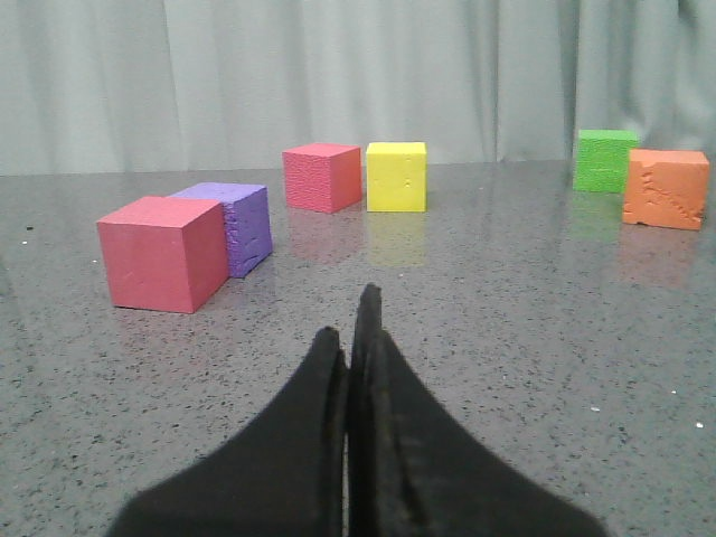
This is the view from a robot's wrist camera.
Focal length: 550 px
the block @ [162, 243] width: 3.2 inches
the block @ [162, 243] / the pink cube @ [321, 172] distance: 9.3 inches
camera-nearest of the pink cube @ [321, 172] and the block @ [162, 243]: The block
